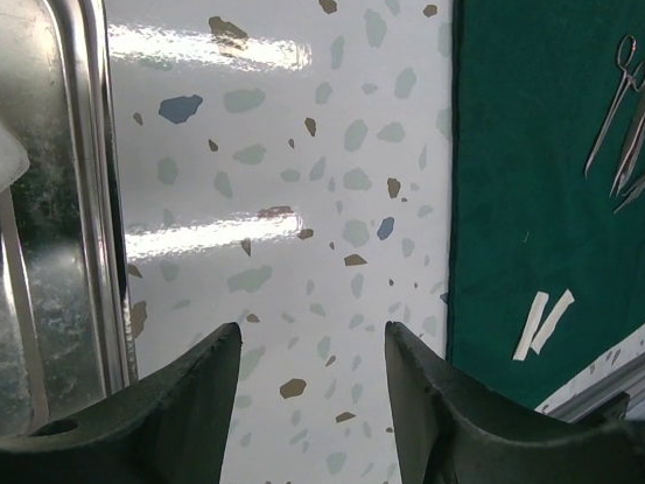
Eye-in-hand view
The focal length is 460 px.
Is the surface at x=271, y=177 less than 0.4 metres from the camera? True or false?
true

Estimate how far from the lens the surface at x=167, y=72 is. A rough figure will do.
20 centimetres

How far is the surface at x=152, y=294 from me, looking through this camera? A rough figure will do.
22 centimetres

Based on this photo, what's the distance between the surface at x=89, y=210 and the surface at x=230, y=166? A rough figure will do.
7 centimetres

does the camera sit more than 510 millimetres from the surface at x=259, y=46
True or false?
false

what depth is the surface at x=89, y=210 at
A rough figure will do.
19 centimetres

